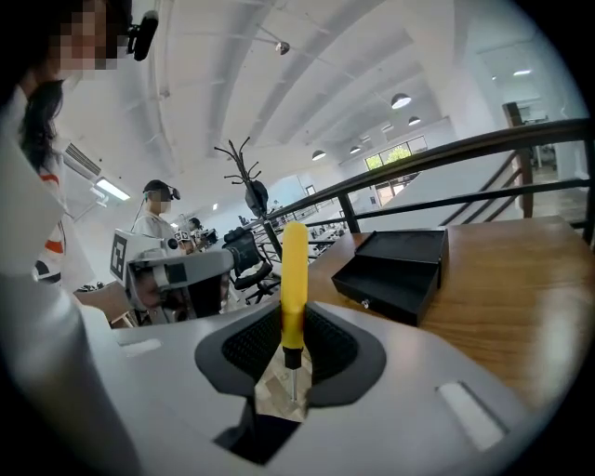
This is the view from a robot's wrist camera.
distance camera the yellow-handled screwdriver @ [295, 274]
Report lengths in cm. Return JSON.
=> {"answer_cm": 10.3}
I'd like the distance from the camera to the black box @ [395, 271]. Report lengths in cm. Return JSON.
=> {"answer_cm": 31.8}
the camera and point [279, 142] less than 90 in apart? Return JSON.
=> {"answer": false}
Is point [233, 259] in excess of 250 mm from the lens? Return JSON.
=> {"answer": false}
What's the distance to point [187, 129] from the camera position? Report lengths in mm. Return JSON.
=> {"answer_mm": 2090}
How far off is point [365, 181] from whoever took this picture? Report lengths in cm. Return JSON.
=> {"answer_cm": 66.2}
